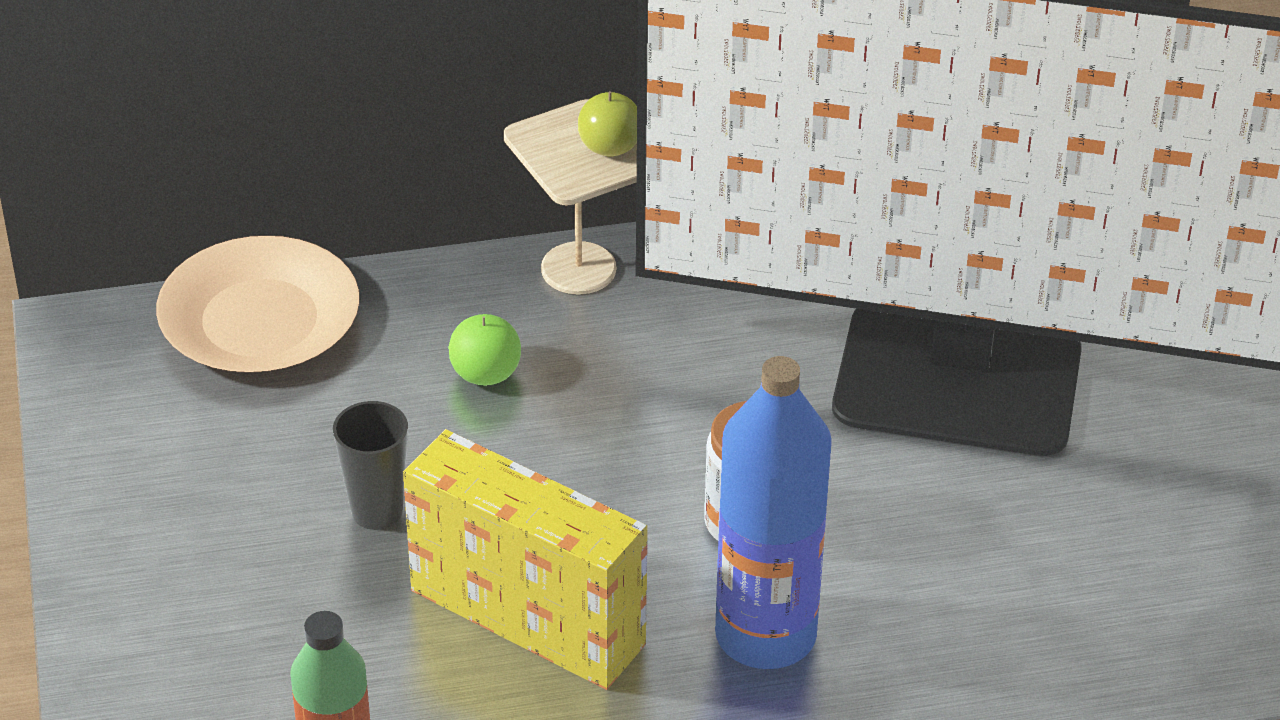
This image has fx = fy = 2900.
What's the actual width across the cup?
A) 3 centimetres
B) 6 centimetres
B
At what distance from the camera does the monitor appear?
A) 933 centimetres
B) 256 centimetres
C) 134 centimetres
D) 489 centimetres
B
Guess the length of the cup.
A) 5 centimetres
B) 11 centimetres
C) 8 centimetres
B
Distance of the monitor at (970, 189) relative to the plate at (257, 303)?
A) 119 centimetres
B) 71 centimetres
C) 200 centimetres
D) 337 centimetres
B
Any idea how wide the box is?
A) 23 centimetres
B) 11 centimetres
A
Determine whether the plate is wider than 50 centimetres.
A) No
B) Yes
A
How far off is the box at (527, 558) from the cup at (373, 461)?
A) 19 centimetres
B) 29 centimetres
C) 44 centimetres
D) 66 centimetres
A
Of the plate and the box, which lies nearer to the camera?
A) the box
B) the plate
A
